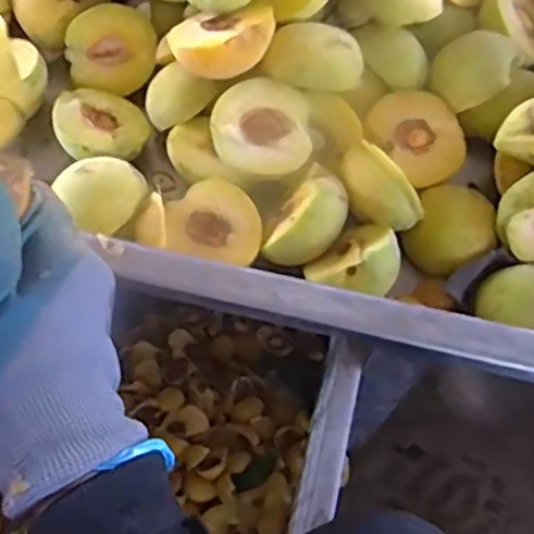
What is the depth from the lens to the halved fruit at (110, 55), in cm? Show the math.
Edge pixels: (111, 2), (112, 94)
Actual span parallel to the image plane: about 6.1 cm
Span in the image = sqrt((112 - 111)^2 + (94 - 2)^2) = 92 px
Focal length: about 740 px
Depth = focal length * actual span / span in the image = 740 * 6.1 / 92 = 49.1 cm
